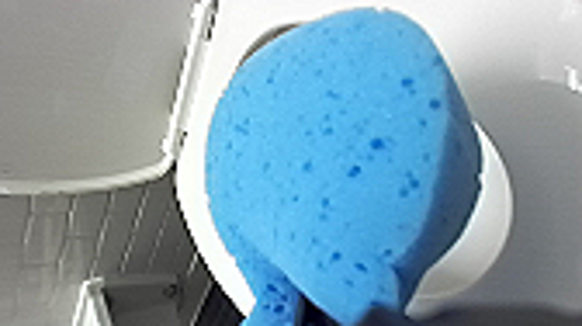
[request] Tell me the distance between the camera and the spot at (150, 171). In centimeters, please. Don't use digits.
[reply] forty-four centimetres
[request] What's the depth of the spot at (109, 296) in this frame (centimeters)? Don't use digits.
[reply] eighty-nine centimetres
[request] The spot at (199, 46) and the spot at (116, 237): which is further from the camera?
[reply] the spot at (116, 237)
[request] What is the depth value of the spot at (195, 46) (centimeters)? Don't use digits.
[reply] forty centimetres
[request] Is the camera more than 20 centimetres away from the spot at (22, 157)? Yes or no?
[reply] yes
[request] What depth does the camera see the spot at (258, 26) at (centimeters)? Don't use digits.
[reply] thirty-four centimetres
